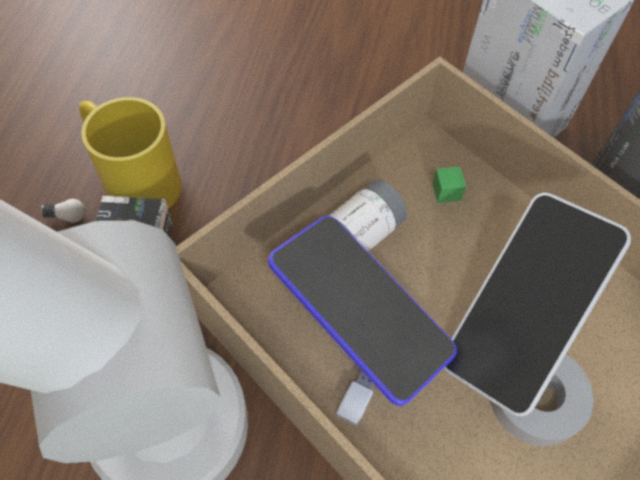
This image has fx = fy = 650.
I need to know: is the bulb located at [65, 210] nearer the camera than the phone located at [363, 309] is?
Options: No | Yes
No
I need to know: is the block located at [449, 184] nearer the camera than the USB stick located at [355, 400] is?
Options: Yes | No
No
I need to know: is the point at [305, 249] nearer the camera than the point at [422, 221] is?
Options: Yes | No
Yes
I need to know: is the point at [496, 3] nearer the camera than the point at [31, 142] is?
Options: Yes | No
Yes
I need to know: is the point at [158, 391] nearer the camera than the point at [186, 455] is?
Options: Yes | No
Yes
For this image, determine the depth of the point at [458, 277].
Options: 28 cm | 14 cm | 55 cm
55 cm
